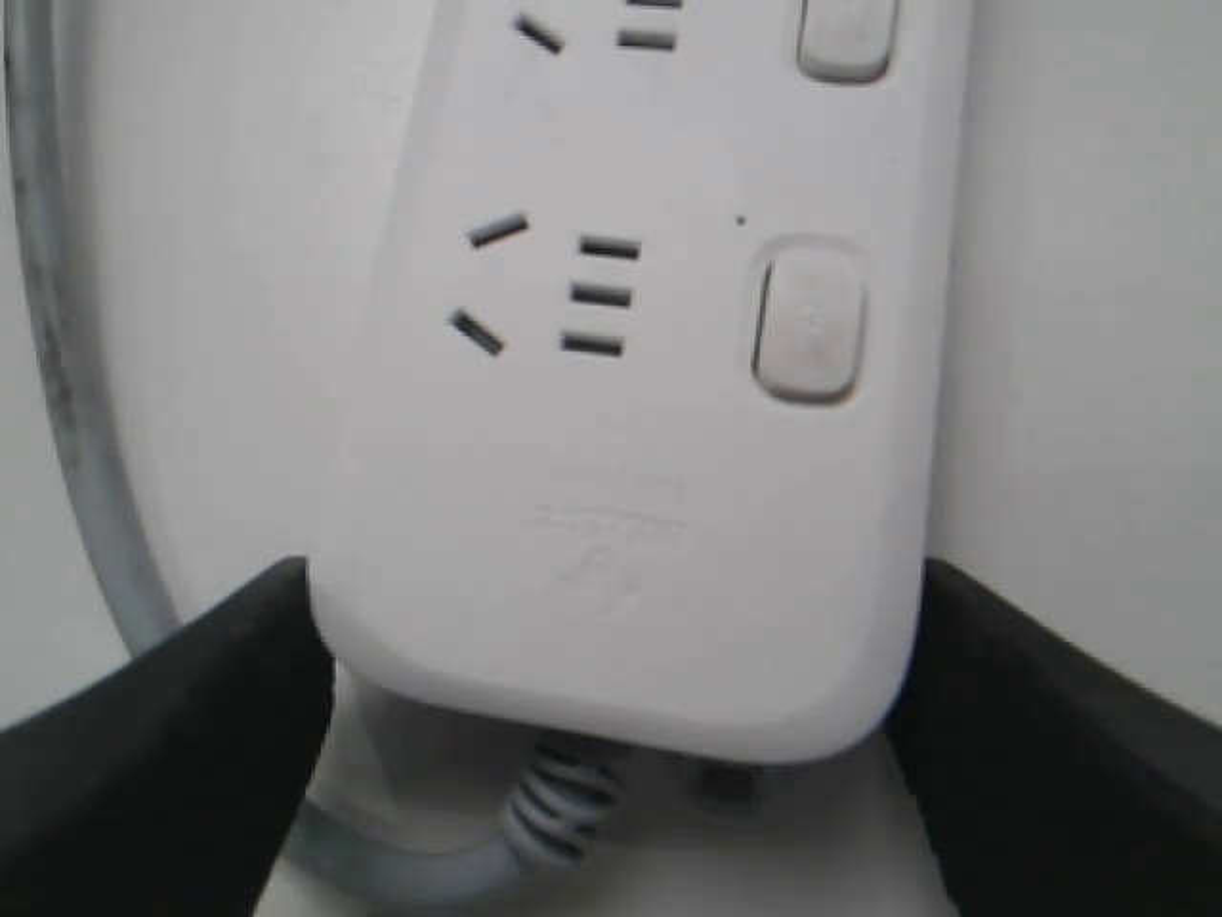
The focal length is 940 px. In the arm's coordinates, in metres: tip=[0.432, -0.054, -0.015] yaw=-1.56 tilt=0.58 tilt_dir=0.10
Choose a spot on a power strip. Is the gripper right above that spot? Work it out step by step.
Power strip: at (629, 476)
Going straight down, the gripper lands at: (620, 666)
Offset right in the picture: about 0.001 m
Offset up in the picture: about 0.020 m
Picture right, in the arm's axes = (cos(yaw), sin(yaw)) = (cos(-1.56), sin(-1.56)) = (0.011, -1.000)
Picture up, in the arm's axes = (-sin(yaw), cos(yaw)) = (1.000, 0.011)
Move = offset right * picture right + offset up * picture up = 0.001 * (0.011, -1.000) + 0.020 * (1.000, 0.011) = (0.020, -0.001) m
New position = tip + move = (0.432, -0.054) + (0.020, -0.001) = (0.452, -0.055) m
Distance to move = sqrt(0.020^2 + (-0.001)^2) = 0.02002 m
Lined up (within 0.02 m)? 0.02002 >= 0.02, so no
